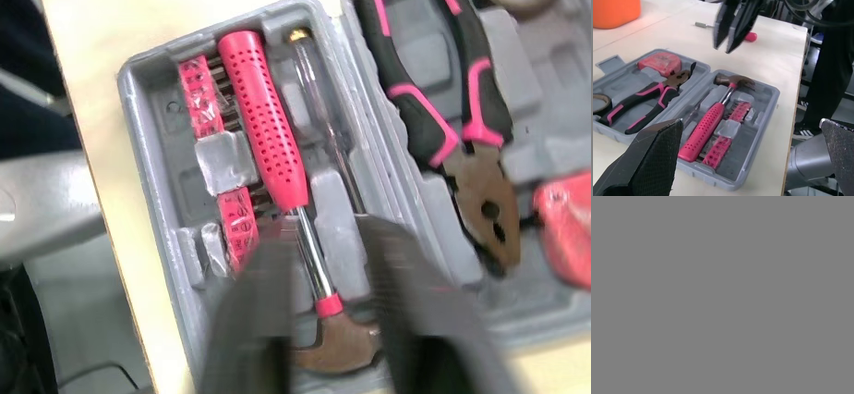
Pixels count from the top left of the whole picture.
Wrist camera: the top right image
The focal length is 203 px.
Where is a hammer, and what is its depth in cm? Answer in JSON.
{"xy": [711, 126], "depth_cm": 25.4}
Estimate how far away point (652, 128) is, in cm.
8.1
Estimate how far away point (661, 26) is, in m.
0.514
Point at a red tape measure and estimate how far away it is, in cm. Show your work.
Pixel: (659, 63)
Edges: (644, 58), (680, 68)
Span in pixels = √((680 - 644)² + (68 - 58)²) = 37 px
Physical span ≈ 6.4 cm
Distance from the camera = focal length × physical span / span in pixels = 203 × 6.4 / 37 = 35.1 cm
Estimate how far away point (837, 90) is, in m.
1.055
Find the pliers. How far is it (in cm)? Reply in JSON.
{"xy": [647, 97], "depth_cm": 28.3}
